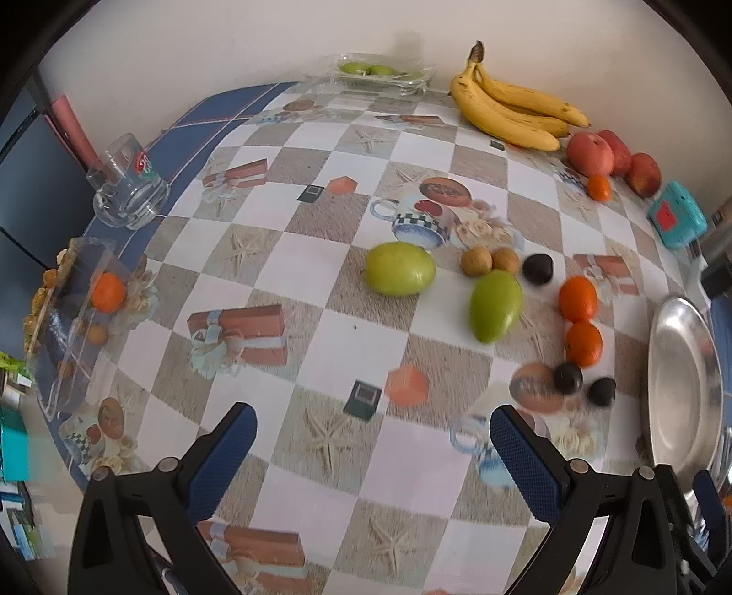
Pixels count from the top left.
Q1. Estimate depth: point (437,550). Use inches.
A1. Approximately 5.7 inches.

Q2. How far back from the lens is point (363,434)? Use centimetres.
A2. Close to 17.7 centimetres.

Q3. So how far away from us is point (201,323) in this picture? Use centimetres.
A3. That's 20.9 centimetres.

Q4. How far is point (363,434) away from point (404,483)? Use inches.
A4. Roughly 1.7 inches.

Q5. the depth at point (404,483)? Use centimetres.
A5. Roughly 16.4 centimetres from the viewpoint.

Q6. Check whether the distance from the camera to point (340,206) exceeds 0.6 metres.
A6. No.

